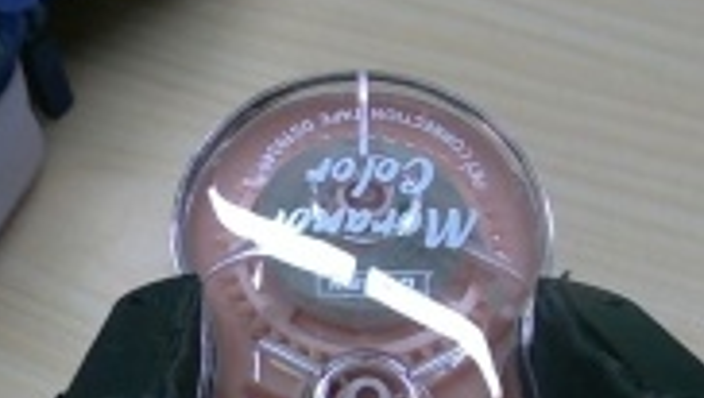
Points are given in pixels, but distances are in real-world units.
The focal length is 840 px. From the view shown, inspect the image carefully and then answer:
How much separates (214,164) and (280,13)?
16.2cm

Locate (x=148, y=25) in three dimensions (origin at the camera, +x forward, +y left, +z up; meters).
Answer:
(0.257, 0.062, 0.052)

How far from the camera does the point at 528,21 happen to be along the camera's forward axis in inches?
10.57

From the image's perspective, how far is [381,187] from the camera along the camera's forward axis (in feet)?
0.346

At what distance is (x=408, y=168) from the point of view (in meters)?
0.108

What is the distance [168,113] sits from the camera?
0.235 meters

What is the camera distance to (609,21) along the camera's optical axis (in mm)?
271

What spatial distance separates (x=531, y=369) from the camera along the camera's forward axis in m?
0.095

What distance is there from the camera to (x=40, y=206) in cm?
21.2

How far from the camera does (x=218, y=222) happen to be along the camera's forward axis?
0.104 metres

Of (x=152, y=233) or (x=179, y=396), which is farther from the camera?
(x=152, y=233)

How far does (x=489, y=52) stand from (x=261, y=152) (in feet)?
0.530

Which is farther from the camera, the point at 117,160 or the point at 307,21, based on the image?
the point at 307,21

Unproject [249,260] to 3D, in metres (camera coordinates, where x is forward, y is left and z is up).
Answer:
(0.100, 0.012, -0.007)

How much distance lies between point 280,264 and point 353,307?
0.010 metres

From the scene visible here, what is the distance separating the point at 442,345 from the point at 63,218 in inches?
5.64

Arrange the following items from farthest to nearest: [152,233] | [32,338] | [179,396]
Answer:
[152,233], [32,338], [179,396]

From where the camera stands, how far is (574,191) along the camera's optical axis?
227 mm

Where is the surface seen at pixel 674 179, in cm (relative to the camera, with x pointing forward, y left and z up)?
(23.3, -8.6, 0.5)

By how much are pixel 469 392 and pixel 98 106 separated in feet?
0.565

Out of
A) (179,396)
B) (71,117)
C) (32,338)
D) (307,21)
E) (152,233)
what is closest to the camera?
(179,396)

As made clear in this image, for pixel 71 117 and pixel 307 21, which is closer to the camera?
pixel 71 117
